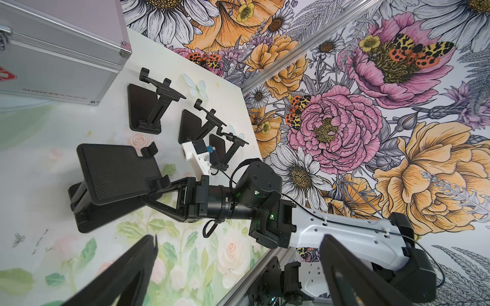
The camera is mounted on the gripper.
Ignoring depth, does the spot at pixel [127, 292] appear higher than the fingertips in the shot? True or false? False
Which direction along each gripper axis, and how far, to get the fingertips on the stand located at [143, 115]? Left by 231mm, then down by 33mm, then forward by 341mm
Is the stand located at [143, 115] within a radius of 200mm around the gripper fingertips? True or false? False
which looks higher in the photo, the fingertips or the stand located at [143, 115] The stand located at [143, 115]
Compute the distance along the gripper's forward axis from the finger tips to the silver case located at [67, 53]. ~198mm
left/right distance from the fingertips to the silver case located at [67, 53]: Left by 232mm
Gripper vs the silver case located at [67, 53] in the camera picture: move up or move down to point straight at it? Up
